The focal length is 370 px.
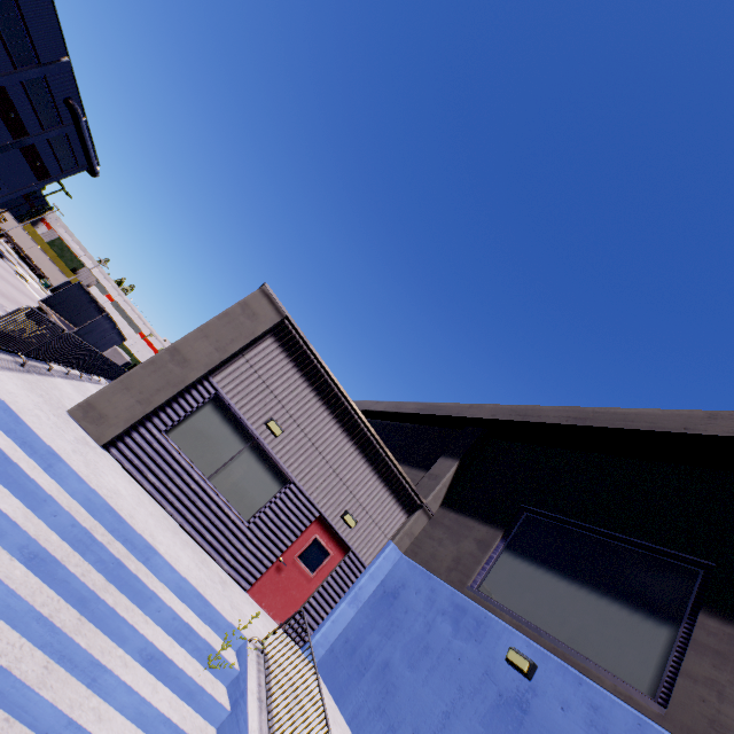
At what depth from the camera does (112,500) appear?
19.1ft

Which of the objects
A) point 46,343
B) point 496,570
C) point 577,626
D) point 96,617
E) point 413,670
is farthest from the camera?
point 496,570

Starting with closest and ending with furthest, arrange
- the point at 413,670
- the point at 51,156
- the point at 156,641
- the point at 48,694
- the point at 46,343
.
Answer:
the point at 48,694, the point at 156,641, the point at 46,343, the point at 413,670, the point at 51,156

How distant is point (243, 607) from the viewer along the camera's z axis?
7.77 m

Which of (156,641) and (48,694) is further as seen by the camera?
(156,641)

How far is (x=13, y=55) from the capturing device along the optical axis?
29.2 metres

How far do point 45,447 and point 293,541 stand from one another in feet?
20.1

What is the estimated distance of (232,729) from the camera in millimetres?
5027

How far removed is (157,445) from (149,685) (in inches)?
184

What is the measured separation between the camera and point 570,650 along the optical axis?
21.6 feet

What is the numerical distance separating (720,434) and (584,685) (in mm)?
5319

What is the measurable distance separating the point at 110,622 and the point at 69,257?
93910 mm

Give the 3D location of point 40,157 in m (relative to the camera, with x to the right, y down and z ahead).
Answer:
(-35.56, -22.81, 40.00)

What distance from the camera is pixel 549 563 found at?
823 cm

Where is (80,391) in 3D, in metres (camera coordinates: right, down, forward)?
(-8.13, 0.70, 10.42)

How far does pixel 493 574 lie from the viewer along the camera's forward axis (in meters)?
8.81

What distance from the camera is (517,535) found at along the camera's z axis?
30.6ft

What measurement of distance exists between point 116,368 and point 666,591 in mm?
19844

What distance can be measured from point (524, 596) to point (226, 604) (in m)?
6.16

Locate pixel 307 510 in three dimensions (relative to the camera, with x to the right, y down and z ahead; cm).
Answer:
(-158, 385, 983)

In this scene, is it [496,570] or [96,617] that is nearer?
[96,617]

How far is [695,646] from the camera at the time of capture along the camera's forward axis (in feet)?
18.7
